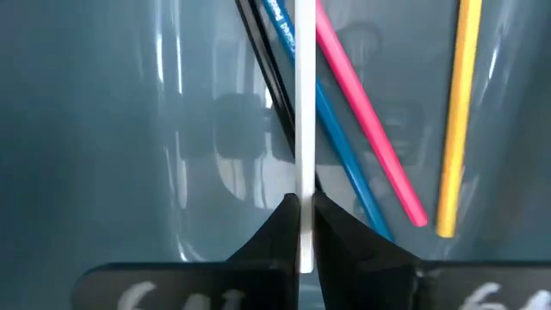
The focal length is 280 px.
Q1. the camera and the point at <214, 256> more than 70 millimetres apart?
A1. yes

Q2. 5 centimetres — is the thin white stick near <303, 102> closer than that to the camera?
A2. no

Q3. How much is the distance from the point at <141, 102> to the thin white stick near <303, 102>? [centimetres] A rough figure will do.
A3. roughly 7 centimetres

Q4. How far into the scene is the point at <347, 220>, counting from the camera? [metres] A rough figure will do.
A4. roughly 0.08 metres

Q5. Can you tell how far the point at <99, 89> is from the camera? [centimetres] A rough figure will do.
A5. roughly 10 centimetres

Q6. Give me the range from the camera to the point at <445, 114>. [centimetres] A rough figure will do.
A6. roughly 12 centimetres

